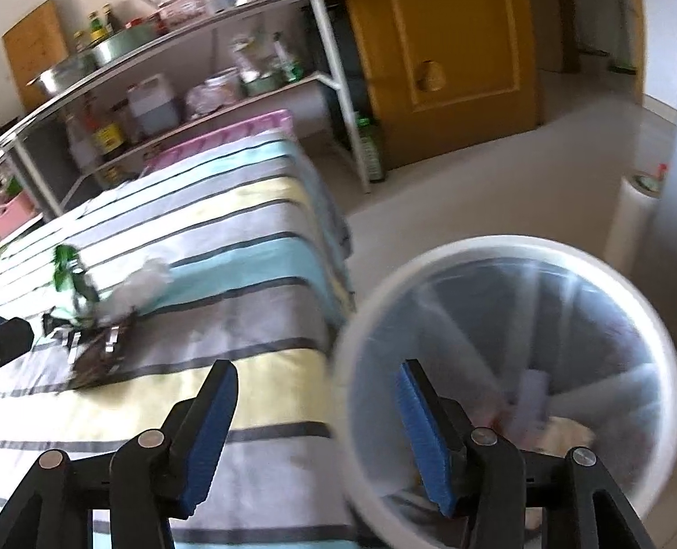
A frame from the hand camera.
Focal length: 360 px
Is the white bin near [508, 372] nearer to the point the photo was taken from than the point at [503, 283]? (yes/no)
no
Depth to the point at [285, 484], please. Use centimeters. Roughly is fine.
~14cm
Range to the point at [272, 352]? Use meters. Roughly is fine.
~0.19m
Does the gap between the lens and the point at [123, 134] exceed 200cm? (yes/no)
no
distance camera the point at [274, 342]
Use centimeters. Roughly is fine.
~20cm
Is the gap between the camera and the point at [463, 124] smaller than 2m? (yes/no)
yes
